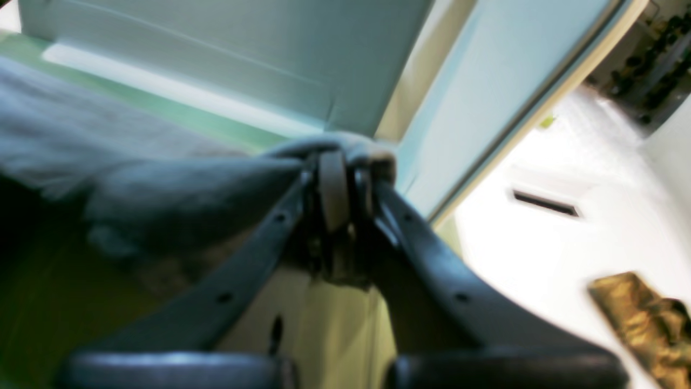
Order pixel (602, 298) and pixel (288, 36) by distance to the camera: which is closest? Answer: Pixel (288, 36).
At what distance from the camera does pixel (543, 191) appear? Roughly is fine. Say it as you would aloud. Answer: Seven hundred eighty-nine millimetres.
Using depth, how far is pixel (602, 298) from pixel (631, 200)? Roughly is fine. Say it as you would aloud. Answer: Five hundred forty-three millimetres.
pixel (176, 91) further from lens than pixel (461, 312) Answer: Yes.
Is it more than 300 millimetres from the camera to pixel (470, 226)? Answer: Yes.
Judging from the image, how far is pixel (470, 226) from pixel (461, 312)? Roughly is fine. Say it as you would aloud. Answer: Five hundred ninety-seven millimetres.
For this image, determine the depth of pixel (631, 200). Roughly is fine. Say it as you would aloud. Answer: Nine hundred twenty-five millimetres.
